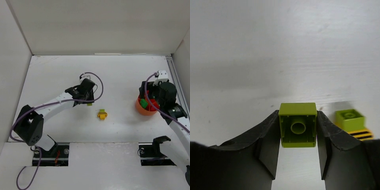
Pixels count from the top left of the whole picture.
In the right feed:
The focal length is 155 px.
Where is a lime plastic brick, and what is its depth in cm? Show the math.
Pixel: (298, 116)
Endpoints: (297, 103), (298, 147)
Size in pixels = √((298 - 297)² + (147 - 103)²) = 44 px
Actual size ≈ 3.9 cm
Depth = focal length · actual size / size in pixels = 155 · 3.9 / 44 = 13.7 cm
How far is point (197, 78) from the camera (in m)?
0.19
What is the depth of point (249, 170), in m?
0.07
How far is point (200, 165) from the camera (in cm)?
4.0
